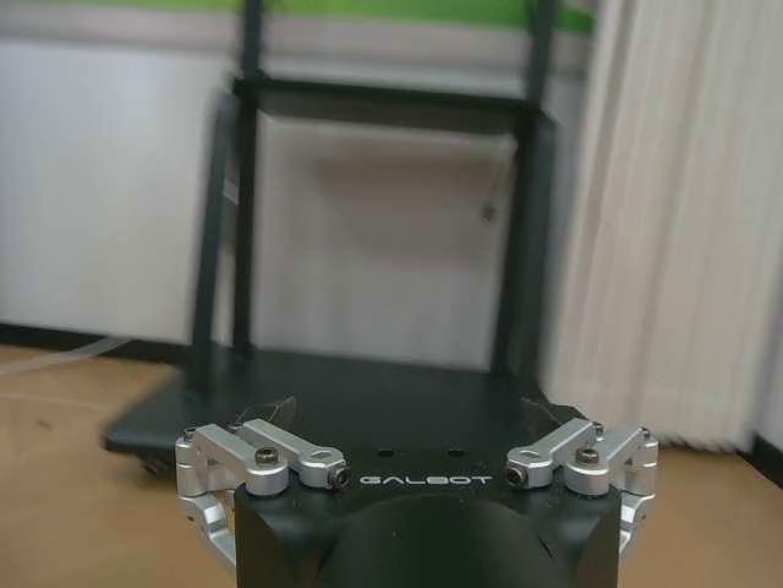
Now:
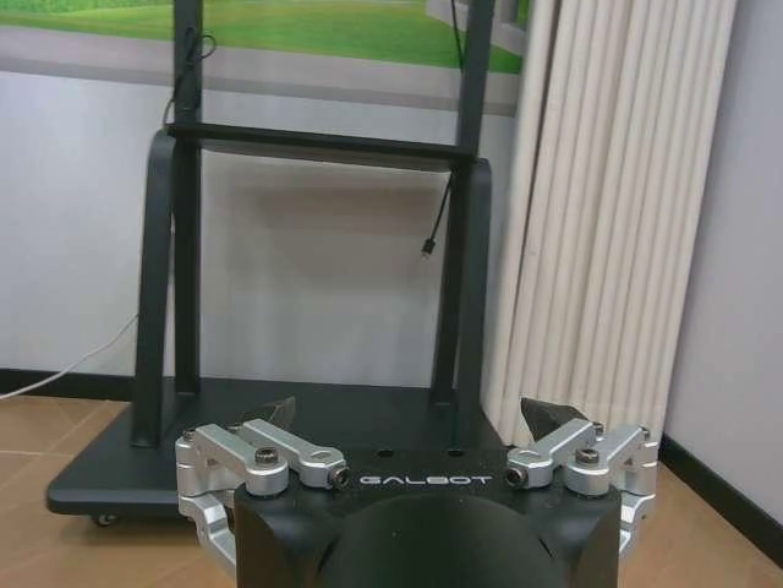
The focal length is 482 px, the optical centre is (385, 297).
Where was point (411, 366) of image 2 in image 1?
[468, 344]
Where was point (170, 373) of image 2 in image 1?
[226, 342]
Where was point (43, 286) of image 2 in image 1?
[114, 253]
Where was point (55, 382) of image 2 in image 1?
[122, 346]
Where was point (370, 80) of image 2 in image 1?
[432, 46]
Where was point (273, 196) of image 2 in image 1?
[331, 166]
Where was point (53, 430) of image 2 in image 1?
[116, 388]
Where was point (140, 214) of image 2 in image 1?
[203, 184]
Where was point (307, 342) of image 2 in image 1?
[361, 316]
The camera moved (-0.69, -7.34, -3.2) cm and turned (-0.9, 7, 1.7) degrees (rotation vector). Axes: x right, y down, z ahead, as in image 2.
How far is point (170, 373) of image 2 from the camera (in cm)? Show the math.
In image 1: (226, 342)
Lens distortion: small
Corrected for the turn = (226, 342) rotated by (0.9, -7, -1.7) degrees = (159, 342)
Shift in y = 342 - 373 = -31 px
Pixels from centre = 342 - 297 = 45 px
Depth = (focal length * move down - pixels from centre * move ahead) / shift = (482 * (-7.34) - 45 * (-3.2)) / (-31) = (-3537.88 - (-144)) / (-31) = -3393.88 / (-31) = 109.5 cm
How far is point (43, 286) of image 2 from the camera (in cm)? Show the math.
In image 1: (114, 253)
Lens distortion: small
Corrected for the turn = (114, 253) rotated by (0.9, -7, -1.7) degrees = (28, 251)
Shift in y = 251 - 286 = -35 px
Pixels from centre = 251 - 297 = -46 px
Depth = (focal length * move down - pixels from centre * move ahead) / shift = (482 * (-7.34) - (-46) * (-3.2)) / (-35) = (-3537.88 - 147.2) / (-35) = -3685.08 / (-35) = 105.3 cm
